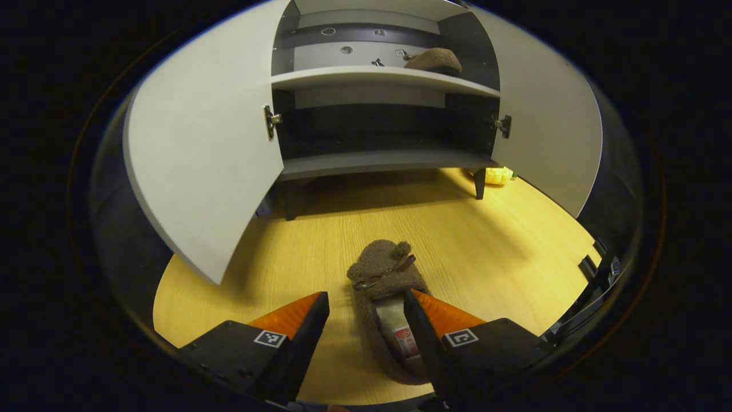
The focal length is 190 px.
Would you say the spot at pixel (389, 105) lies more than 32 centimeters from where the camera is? Yes
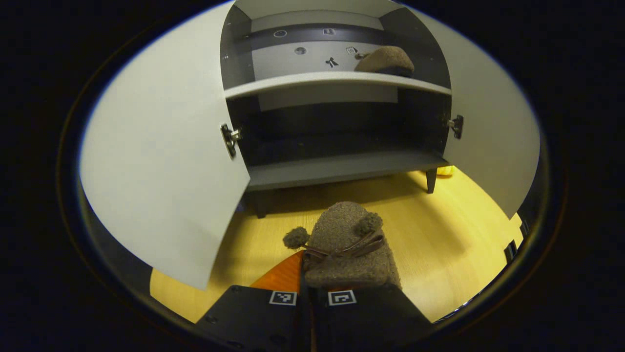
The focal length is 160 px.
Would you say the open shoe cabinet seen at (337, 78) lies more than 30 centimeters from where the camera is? No
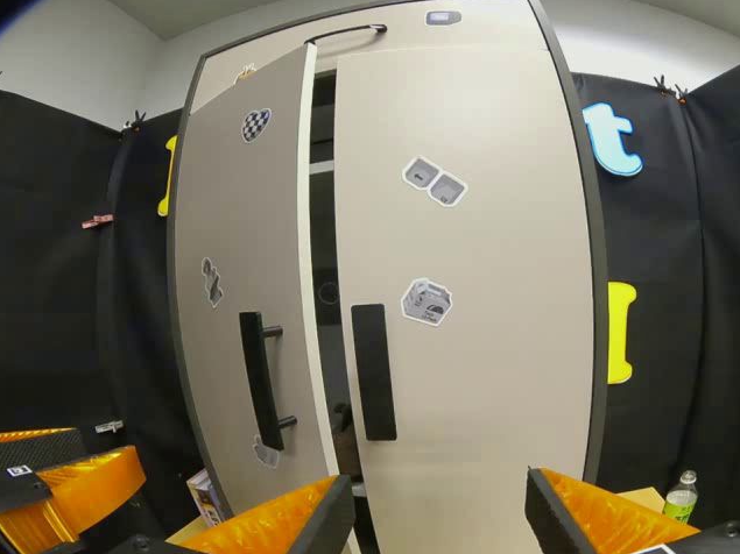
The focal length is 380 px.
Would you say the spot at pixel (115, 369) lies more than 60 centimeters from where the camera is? Yes
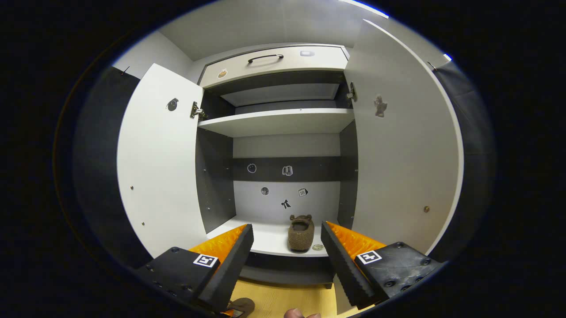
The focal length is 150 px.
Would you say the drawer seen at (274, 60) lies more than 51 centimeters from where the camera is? No
